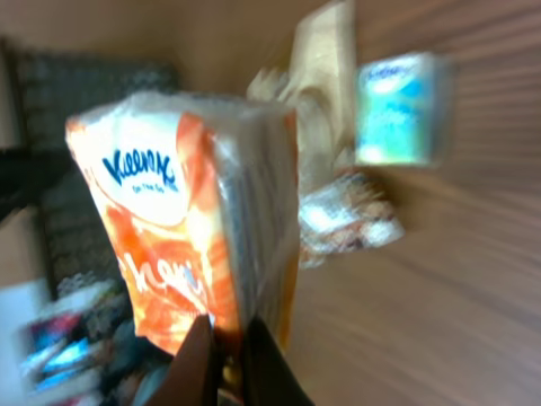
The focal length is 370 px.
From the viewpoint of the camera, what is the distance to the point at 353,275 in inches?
14.34

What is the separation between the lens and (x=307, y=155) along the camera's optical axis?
338 millimetres

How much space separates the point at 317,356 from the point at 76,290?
1.175 ft

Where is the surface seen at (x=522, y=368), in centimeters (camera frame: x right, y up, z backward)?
(16.3, -10.8, -25.1)

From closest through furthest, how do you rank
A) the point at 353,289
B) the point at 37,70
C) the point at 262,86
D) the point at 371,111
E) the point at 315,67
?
the point at 371,111
the point at 315,67
the point at 353,289
the point at 262,86
the point at 37,70

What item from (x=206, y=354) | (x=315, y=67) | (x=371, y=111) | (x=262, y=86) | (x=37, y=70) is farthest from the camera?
(x=37, y=70)

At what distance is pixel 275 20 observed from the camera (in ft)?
1.301

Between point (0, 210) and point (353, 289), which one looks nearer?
point (0, 210)

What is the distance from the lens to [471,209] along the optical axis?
0.853 ft

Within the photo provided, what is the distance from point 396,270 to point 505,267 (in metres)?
0.086

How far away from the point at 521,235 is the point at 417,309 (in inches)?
4.10

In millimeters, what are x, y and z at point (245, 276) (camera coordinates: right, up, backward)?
(-6, -16, -80)

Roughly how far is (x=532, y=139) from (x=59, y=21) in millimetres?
838

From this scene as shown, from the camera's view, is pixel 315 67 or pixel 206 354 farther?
pixel 315 67

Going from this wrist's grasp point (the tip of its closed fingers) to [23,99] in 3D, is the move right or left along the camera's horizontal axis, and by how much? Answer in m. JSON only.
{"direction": "left", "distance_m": 0.327}

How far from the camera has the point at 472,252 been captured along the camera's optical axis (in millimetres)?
264

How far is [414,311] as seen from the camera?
0.313 m

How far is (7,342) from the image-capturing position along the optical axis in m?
1.482

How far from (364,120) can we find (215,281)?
235 millimetres

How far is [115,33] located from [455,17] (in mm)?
736

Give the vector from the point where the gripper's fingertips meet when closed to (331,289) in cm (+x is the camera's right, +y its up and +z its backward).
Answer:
(7.2, -5.7, -29.9)

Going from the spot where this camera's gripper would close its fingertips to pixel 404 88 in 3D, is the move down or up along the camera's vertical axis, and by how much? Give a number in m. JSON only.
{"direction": "up", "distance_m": 0.111}

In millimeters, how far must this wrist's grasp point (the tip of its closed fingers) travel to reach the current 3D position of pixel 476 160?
222

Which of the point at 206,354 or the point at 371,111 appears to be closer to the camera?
the point at 206,354

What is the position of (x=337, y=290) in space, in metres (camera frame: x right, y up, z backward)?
(0.069, -0.091, -0.387)

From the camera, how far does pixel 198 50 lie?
0.561 meters

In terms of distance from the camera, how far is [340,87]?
322mm
